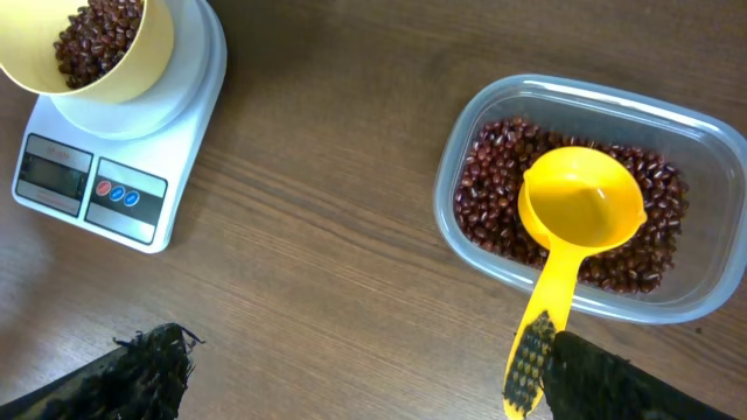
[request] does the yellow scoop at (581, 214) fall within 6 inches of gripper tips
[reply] no
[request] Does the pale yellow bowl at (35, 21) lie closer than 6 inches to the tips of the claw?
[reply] no
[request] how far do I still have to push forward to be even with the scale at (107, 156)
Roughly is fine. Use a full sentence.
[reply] The approach-axis offset between the TCP and the scale at (107, 156) is 9 inches.
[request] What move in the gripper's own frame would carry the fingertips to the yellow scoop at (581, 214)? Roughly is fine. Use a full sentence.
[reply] Measured from the fingertips in the gripper's own frame, the yellow scoop at (581, 214) lies 5 inches right, 1 inch down and 5 inches forward.
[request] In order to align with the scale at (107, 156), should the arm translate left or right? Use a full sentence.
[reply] Relative to the end effector, the scale at (107, 156) falls on the left.
